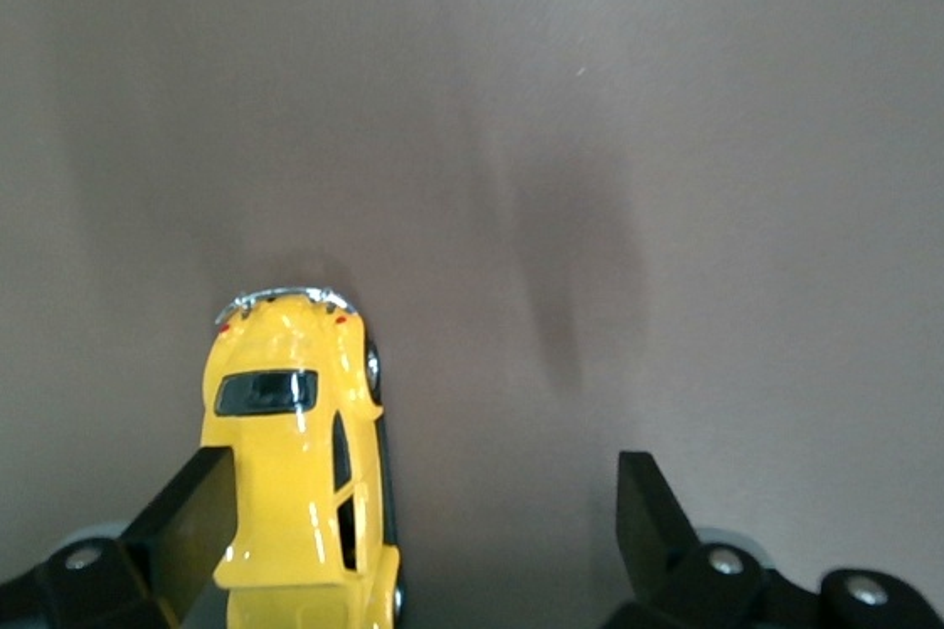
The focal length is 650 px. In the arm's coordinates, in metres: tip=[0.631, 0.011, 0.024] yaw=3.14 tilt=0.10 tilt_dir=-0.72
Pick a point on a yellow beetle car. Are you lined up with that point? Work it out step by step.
Yellow beetle car: at (293, 369)
Where the gripper would land: (442, 432)
Offset right in the image: about -0.033 m
Offset up in the image: about 0.025 m
Image right, in the arm's axes = (cos(yaw), sin(yaw)) = (cos(3.14), sin(3.14)) = (-1.000, 0.002)
Image up, in the arm's axes = (-sin(yaw), cos(yaw)) = (-0.002, -1.000)
Move = offset right * image right + offset up * image up = -0.033 * (-1.000, 0.002) + 0.025 * (-0.002, -1.000) = (0.033, -0.025) m
Goal = tip + move = (0.631, 0.011) + (0.033, -0.025) = (0.664, -0.014) m
Distance to move = sqrt(0.033^2 + (-0.025)^2) = 0.041 m
Lined up (within 0.02 m)? 0.041 >= 0.02, so no
